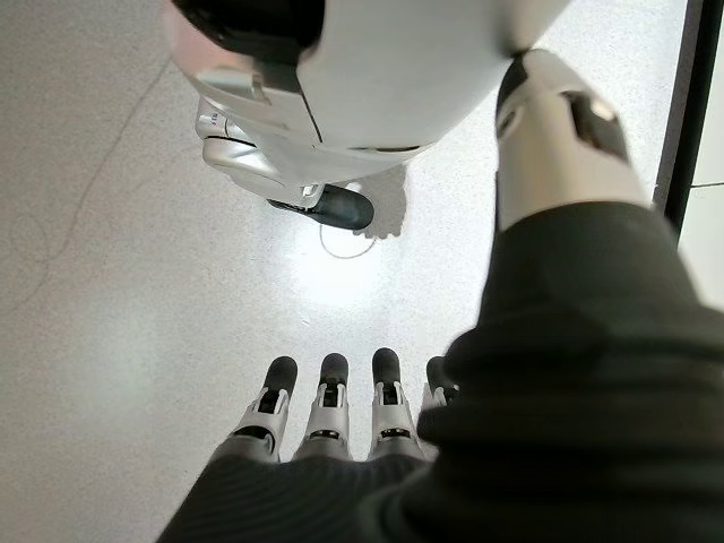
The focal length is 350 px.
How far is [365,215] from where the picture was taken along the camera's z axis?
512 millimetres

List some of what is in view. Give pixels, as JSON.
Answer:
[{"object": "ribbed dark cover", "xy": [566, 373]}]

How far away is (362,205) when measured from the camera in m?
0.51
